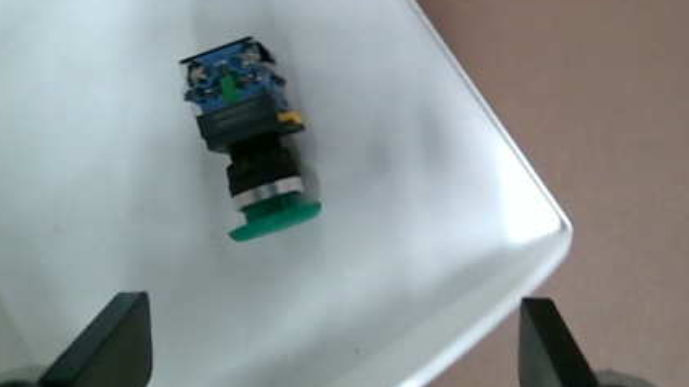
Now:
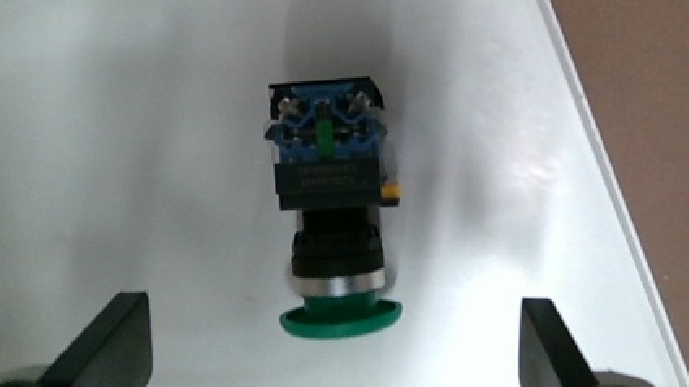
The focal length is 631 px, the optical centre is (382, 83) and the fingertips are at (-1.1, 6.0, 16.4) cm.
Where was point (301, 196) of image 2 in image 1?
[221, 135]
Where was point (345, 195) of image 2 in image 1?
[252, 126]
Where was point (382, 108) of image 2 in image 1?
[271, 59]
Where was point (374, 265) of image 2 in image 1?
[289, 173]
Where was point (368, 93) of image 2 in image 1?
[254, 49]
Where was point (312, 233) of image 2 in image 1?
[236, 160]
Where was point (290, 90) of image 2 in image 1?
[195, 61]
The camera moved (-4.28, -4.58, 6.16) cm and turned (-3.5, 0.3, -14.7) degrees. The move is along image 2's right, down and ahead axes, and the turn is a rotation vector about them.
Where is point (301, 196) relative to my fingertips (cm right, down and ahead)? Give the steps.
In image 1: (221, 135)
Lens distortion: small
With the camera's turn undone = (221, 135) rotated by (3.5, -0.3, 14.7) degrees = (215, 54)
Shift in y = 54 - 196 = -142 px
Pixels from centre = 54 - 83 = -29 px
Depth = (focal length * move down - pixels from centre * move ahead) / shift = (631 * (-4.58) - (-29) * 6.16) / (-142) = (-2889.98 - (-178.64)) / (-142) = -2711.34 / (-142) = 19.1 cm
Right of the camera = (x - centre x) * depth / focal length = (301 - 382) * 19.1 / 631 = -2.5 cm
Down from the camera = (y - centre y) * depth / focal length = (196 - 83) * 19.1 / 631 = 3.4 cm
From the fingertips = (right, down, depth) - fingertips = (-2.5, 3.4, 19.1) - (-1.1, 6.0, 16.4) = (-1.4, -2.6, 2.7) cm
Between the fingers? no
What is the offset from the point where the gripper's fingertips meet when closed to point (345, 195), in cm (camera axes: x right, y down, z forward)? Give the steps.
In image 1: (252, 126)
Lens distortion: small
With the camera's turn undone = (252, 126) rotated by (3.5, -0.3, 14.7) degrees = (247, 53)
Shift in y = 53 - 195 = -142 px
Pixels from centre = 53 - 83 = -30 px
Depth = (focal length * move down - pixels from centre * move ahead) / shift = (631 * (-4.58) - (-30) * 6.16) / (-142) = (-2889.98 - (-184.8)) / (-142) = -2705.18 / (-142) = 19.1 cm
Right of the camera = (x - centre x) * depth / focal length = (345 - 382) * 19.1 / 631 = -1.1 cm
Down from the camera = (y - centre y) * depth / focal length = (195 - 83) * 19.1 / 631 = 3.4 cm
From the fingertips = (right, down, depth) - fingertips = (-1.1, 3.4, 19.1) - (-1.1, 6.0, 16.4) = (0.0, -2.6, 2.7) cm
Between the fingers? no
